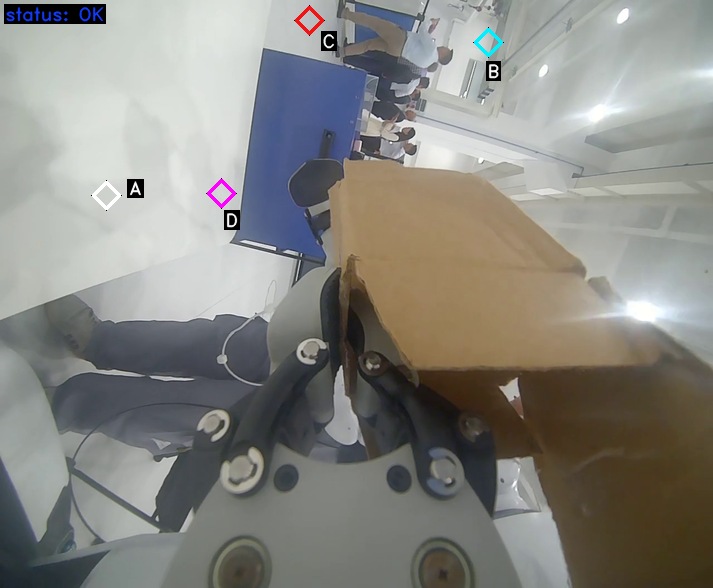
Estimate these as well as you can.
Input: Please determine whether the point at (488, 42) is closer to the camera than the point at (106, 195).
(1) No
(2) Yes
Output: (1) No
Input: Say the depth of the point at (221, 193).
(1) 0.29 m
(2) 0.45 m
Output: (2) 0.45 m
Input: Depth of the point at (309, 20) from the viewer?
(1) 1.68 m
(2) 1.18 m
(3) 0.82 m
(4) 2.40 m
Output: (4) 2.40 m
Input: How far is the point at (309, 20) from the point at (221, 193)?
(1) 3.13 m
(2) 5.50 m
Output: (1) 3.13 m
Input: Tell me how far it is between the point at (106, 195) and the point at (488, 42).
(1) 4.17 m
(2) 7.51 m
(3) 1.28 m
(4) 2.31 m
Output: (2) 7.51 m
